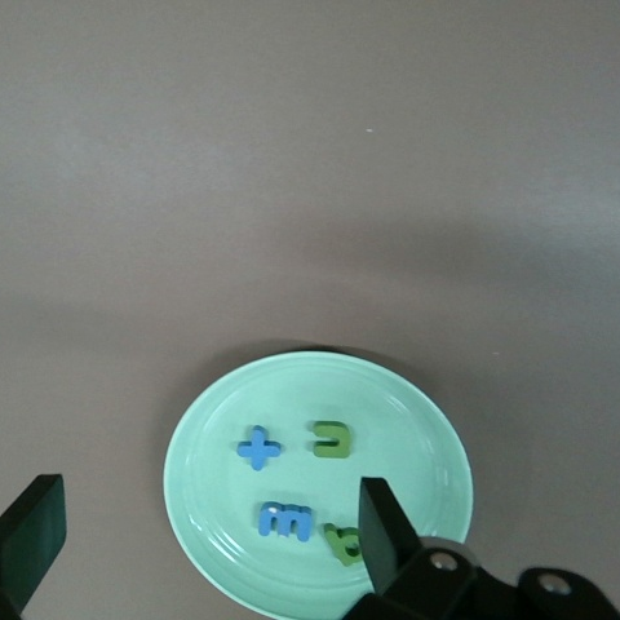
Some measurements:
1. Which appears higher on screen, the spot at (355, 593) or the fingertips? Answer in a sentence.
In the photo, the fingertips appear higher than the spot at (355, 593).
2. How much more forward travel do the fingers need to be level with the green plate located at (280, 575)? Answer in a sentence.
Projected onto the approach axis, the distance from the fingertips to the green plate located at (280, 575) comes to 7.4 inches.
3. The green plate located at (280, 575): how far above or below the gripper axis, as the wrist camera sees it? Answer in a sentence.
Seen from the wrist camera, the green plate located at (280, 575) sits off the gripper axis vertically, at 5.7 inches down.
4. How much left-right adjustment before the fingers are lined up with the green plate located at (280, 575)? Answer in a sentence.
The TCP must translate sideways to align with the green plate located at (280, 575), by 1.5 inches right.
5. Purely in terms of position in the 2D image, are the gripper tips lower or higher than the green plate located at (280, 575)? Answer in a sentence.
The gripper tips are higher in the 2D image.
